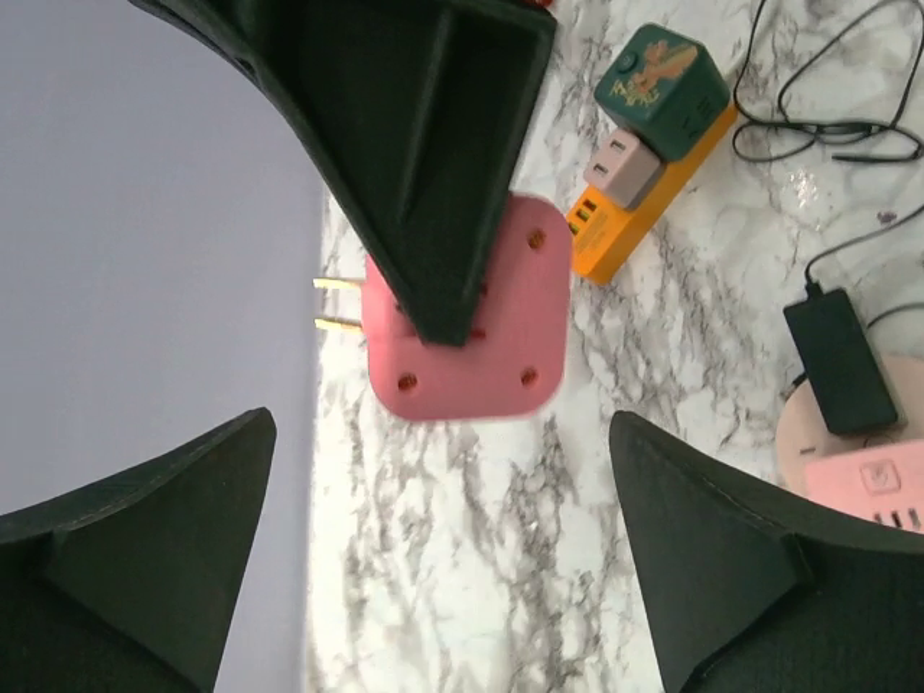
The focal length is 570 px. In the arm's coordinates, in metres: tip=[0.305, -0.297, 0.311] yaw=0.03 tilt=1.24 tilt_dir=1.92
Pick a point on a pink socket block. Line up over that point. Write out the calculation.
Pink socket block: at (506, 374)
Spot straight below the gripper: (766, 462)
Error right in the picture ≈ 0.005 m (as if seen from straight overhead; perspective puts the point's pixel left of the landing spot)
Error up in the picture ≈ 0.017 m
Picture right, in the arm's axes = (cos(yaw), sin(yaw)) = (cos(0.03), sin(0.03)) = (1.000, 0.030)
Picture up, in the arm's axes = (-sin(yaw), cos(yaw)) = (-0.030, 1.000)
Move = error right × picture right + error up × picture up = 0.005 × (1.000, 0.030) + 0.017 × (-0.030, 1.000) = (0.004, 0.017) m
New position = tip + move = (0.305, -0.297) + (0.004, 0.017) = (0.309, -0.280) m
Distance to move = √(0.004² + 0.017²) = 0.017 m
Lined up already (within 0.02 m)? 0.017 < 0.02, so yes
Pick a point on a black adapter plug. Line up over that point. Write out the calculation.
Black adapter plug: at (845, 376)
Spot straight below the gripper: (766, 462)
Error right in the picture ≈ 0.060 m
Error up in the picture ≈ 0.037 m
Picture right, in the arm's axes = (cos(yaw), sin(yaw)) = (cos(0.03), sin(0.03)) = (1.000, 0.030)
Picture up, in the arm's axes = (-sin(yaw), cos(yaw)) = (-0.030, 1.000)
Move = error right × picture right + error up × picture up = 0.060 × (1.000, 0.030) + 0.037 × (-0.030, 1.000) = (0.059, 0.039) m
New position = tip + move = (0.305, -0.297) + (0.059, 0.039) = (0.364, -0.258) m
Distance to move = √(0.059² + 0.039²) = 0.071 m
Lined up already (within 0.02 m)? 0.071 ≥ 0.02, so no
